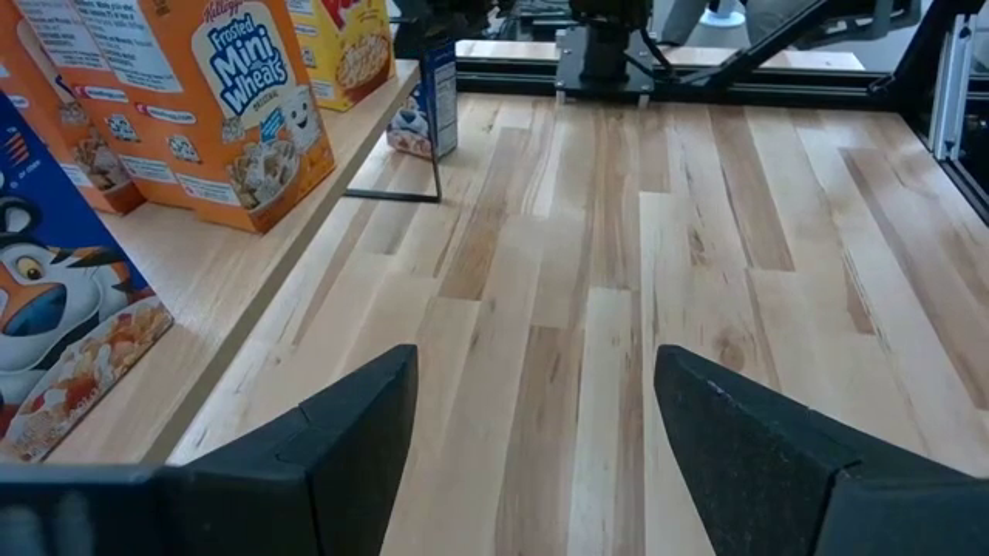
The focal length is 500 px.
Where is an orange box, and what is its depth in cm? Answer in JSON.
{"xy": [204, 59], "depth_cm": 20.8}
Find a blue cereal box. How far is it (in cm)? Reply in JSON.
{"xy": [84, 315], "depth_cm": 18.4}
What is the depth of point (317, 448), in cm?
6.3
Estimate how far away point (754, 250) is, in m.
0.45
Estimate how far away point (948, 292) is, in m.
0.41
